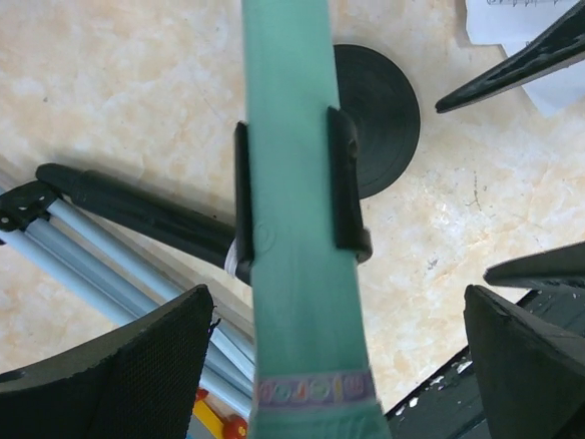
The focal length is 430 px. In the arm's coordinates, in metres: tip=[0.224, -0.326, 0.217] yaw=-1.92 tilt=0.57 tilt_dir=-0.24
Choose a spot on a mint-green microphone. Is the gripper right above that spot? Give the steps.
Mint-green microphone: at (318, 425)
Going straight down, the gripper lands at: (338, 296)
Gap right in the picture ≈ -0.002 m
Gap up in the picture ≈ -0.016 m
Picture right, in the arm's axes = (cos(yaw), sin(yaw)) = (cos(-1.92), sin(-1.92)) = (-0.342, -0.940)
Picture up, in the arm's axes = (-sin(yaw), cos(yaw)) = (0.940, -0.342)
Move = gap right × picture right + gap up × picture up = -0.002 × (-0.342, -0.940) + (-0.016) × (0.940, -0.342) = (-0.014, 0.007) m
Target = tip + move = (0.224, -0.326) + (-0.014, 0.007) = (0.210, -0.319) m
Length of the move = √((-0.014)² + 0.007²) = 0.016 m
Lined up (within 0.02 m)? 0.016 < 0.02, so yes
